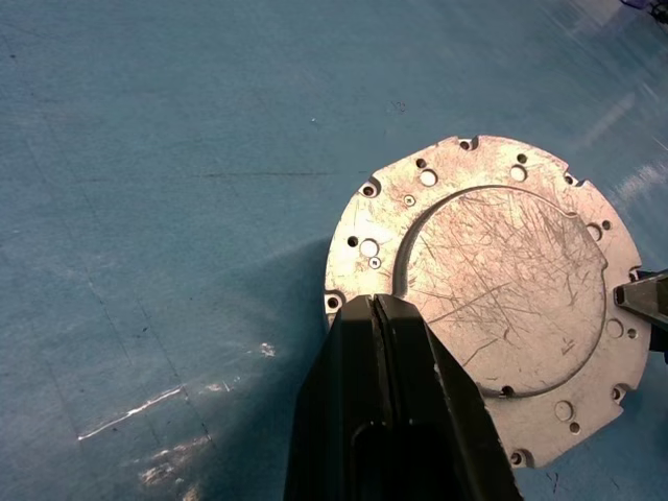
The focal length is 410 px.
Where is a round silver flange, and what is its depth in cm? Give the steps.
Position in the image: (508, 251)
Edges: (368, 180), (634, 387)
Apparent size = √((634 - 368)² + (387 - 180)²) = 337 px
Actual size ≈ 9.4 cm
Depth = focal length · actual size / apparent size = 410 · 9.4 / 337 = 11.4 cm
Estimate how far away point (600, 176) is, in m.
0.289
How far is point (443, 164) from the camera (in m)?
0.122
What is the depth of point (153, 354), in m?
0.116
